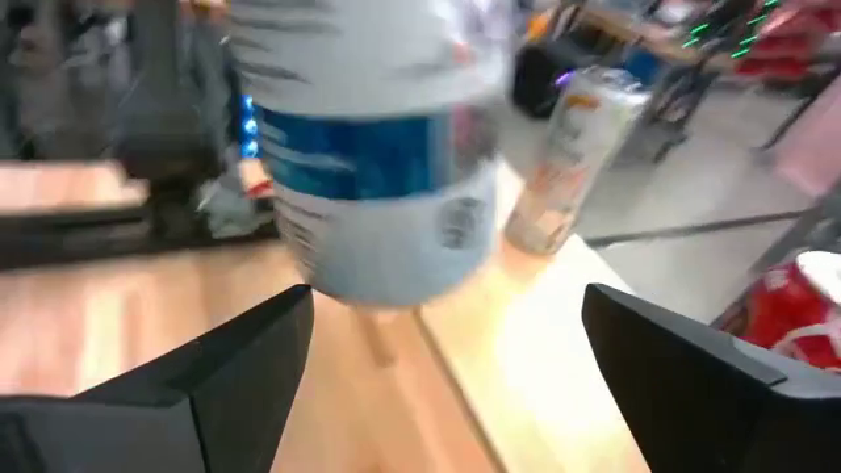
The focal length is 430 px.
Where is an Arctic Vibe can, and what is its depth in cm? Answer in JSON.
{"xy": [375, 74], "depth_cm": 7.1}
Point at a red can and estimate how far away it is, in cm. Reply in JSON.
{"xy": [795, 294], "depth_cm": 20.9}
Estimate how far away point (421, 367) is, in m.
0.43
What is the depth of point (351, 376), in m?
0.41
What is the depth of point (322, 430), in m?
0.36
